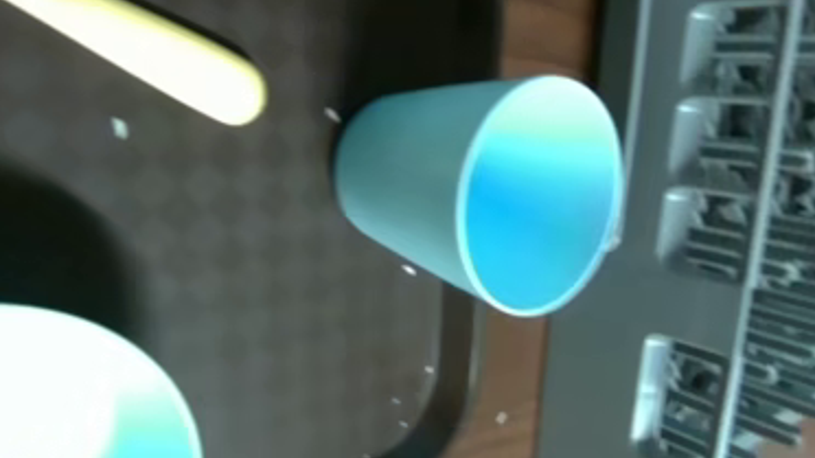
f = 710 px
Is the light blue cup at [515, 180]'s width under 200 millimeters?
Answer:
Yes.
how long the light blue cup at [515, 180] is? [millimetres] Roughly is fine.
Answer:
99 millimeters.
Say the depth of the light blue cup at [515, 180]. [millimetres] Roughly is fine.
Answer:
270 millimeters.
